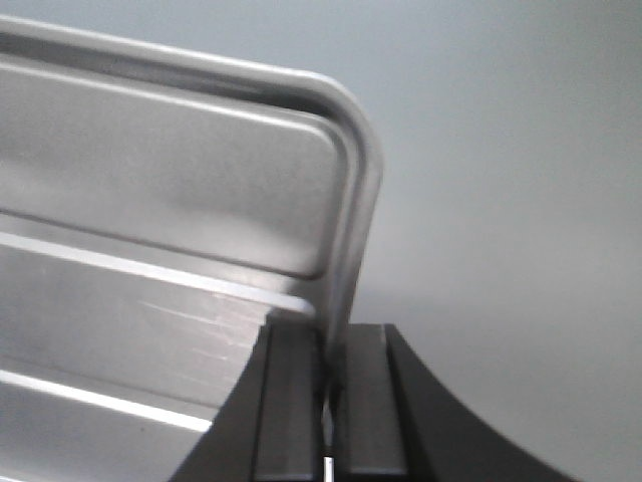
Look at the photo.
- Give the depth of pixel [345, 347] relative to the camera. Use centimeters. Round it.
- The camera is 10 cm from pixel [345, 347].
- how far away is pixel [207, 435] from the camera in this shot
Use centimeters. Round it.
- The camera is 8 cm from pixel [207, 435].
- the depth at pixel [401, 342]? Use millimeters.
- I'd say 105 mm.
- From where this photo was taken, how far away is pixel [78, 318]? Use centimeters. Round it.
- 13 cm or so.
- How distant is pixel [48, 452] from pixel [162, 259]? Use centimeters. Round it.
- They're about 7 cm apart.
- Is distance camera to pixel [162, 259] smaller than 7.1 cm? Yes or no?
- no
